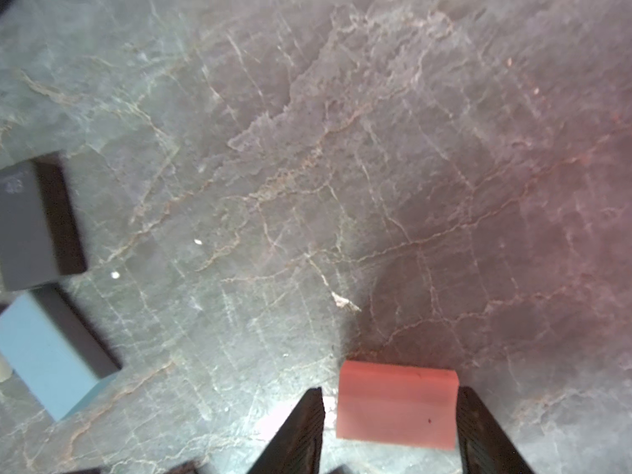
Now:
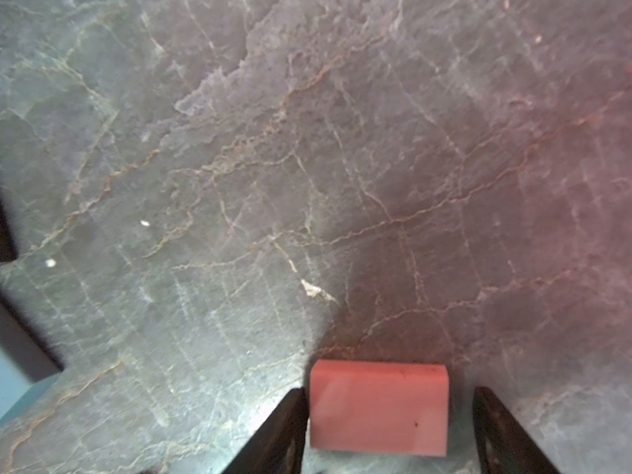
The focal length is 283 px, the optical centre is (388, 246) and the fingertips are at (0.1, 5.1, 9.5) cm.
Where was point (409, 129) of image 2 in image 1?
[426, 164]
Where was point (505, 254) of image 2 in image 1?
[509, 272]
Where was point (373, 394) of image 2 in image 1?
[395, 392]
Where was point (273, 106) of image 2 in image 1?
[311, 144]
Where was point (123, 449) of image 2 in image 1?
[171, 441]
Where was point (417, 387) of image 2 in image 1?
[430, 388]
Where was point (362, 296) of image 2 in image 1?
[384, 307]
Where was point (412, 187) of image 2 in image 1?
[428, 213]
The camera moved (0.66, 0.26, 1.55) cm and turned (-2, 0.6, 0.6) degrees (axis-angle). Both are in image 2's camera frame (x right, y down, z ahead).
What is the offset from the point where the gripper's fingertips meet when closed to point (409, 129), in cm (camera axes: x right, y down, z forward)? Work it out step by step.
Same point in image 1: (426, 164)
Lens distortion: small
Corrected for the turn = (426, 164) rotated by (2, -0.6, -0.6) degrees = (422, 153)
Shift in y = 153 − 129 = 24 px
Pixels from centre = 153 − 246 = -93 px
Depth = (focal length × move down − pixels from centre × move ahead) / shift = (283 × 0.26 − (-93) × 1.55) / 24 = (73.58 − (-144.15)) / 24 = 217.73 / 24 = 9.1 cm
Right of the camera ≈ 0.7 cm
Down from the camera ≈ -3.5 cm
Offset = (right, down, depth) − fingertips = (0.7, -3.5, 9.1) − (0.1, 5.1, 9.5) = (0.6, -8.6, -0.4) cm
Between the fingers? no
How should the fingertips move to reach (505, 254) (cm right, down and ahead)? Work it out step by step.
Same point in image 1: (509, 272)
Lens distortion: small
Corrected for the turn = (509, 272) rotated by (2, -0.6, -0.6) degrees = (505, 261)
Shift in y = 261 − 254 = 7 px, too small to triangulate
Depth ≈ 9.5 cm
Right of the camera = (x − centre x) × depth / focal length = (505 − 388) × 9.5 / 283 = 3.9 cm
Down from the camera = (y − centre y) × depth / focal length = (254 − 246) × 9.5 / 283 = 0.3 cm
Offset = (right, down, depth) − fingertips = (3.9, 0.3, 9.5) − (0.1, 5.1, 9.5) = (3.8, -4.8, 0.0) cm
Between the fingers? no
